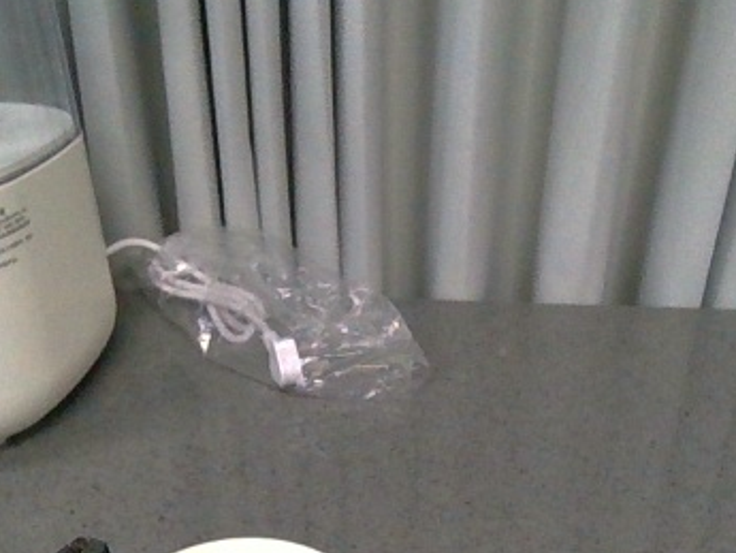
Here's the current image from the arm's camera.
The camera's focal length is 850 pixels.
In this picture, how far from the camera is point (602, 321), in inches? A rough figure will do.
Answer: 27 in, roughly.
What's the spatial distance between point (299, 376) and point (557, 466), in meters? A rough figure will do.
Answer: Estimated: 0.19 m.
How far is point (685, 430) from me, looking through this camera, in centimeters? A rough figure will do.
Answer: It's roughly 55 cm from the lens.
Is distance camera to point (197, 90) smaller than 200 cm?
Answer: yep
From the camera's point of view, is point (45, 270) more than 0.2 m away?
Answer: yep
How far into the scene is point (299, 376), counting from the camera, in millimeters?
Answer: Maybe 586 mm.
